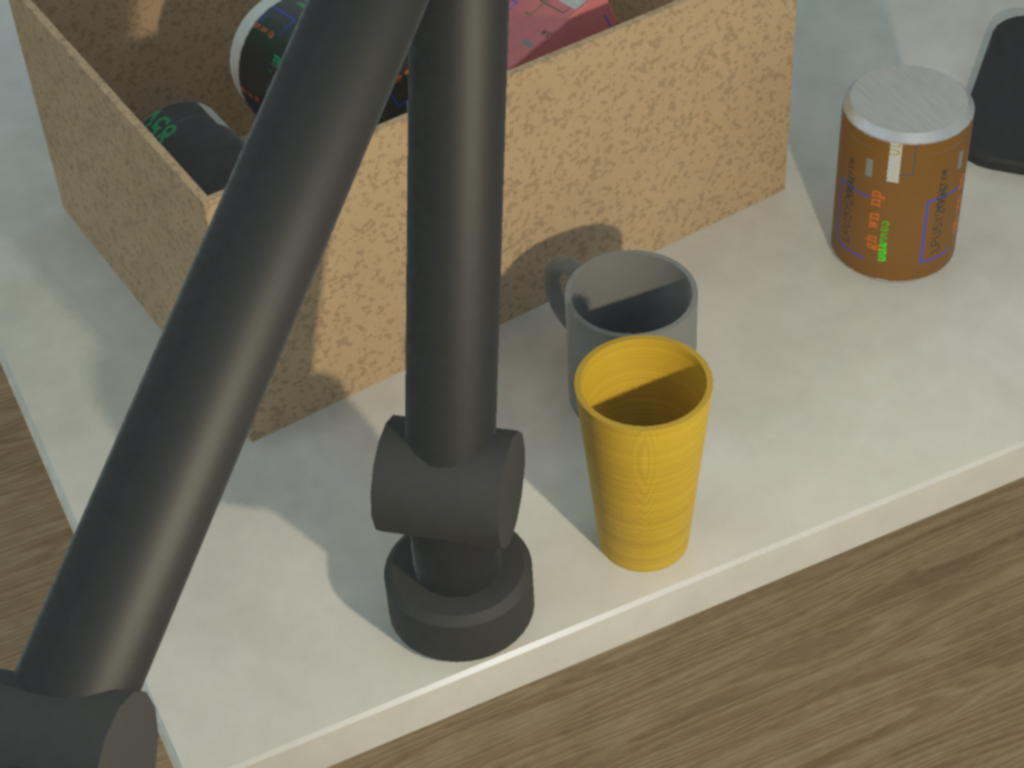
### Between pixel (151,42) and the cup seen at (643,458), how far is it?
I'd say 468 mm.

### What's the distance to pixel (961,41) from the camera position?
I'd say 1330 mm.

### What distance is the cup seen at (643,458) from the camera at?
I'd estimate 930 mm.

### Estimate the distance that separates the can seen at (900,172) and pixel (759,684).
The distance is about 775 mm.

